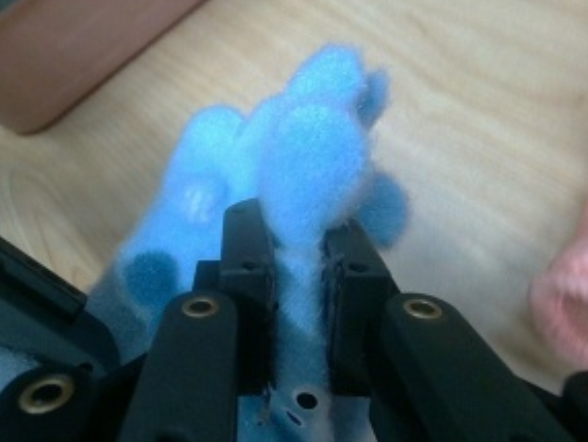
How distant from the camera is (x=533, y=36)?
0.23 meters

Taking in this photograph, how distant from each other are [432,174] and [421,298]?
14.4cm

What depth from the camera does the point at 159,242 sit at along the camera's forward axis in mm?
98

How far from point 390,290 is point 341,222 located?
19 mm

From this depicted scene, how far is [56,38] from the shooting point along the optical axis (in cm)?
23.1

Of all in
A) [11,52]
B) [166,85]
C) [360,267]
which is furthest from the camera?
[166,85]

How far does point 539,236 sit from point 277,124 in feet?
0.47

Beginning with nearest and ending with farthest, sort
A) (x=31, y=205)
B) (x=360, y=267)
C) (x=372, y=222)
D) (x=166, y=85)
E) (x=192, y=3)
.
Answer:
1. (x=360, y=267)
2. (x=372, y=222)
3. (x=31, y=205)
4. (x=166, y=85)
5. (x=192, y=3)

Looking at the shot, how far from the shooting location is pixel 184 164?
10.6 centimetres

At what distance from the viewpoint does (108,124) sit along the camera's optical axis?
0.26 meters

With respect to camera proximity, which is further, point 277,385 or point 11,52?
point 11,52

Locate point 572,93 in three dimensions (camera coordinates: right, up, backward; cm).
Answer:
(12.4, 5.7, -21.6)

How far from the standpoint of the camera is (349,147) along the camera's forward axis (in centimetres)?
8.5

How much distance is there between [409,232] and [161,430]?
0.17 meters

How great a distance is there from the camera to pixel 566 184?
0.648ft

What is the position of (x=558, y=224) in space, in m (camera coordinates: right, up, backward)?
(0.104, -0.001, -0.191)

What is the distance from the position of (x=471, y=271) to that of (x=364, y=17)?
0.16m

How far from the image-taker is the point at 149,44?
0.28 metres

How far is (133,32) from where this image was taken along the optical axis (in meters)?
0.27

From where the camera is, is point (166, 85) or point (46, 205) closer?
point (46, 205)

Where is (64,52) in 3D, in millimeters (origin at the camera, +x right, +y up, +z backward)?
(-130, 96, -241)
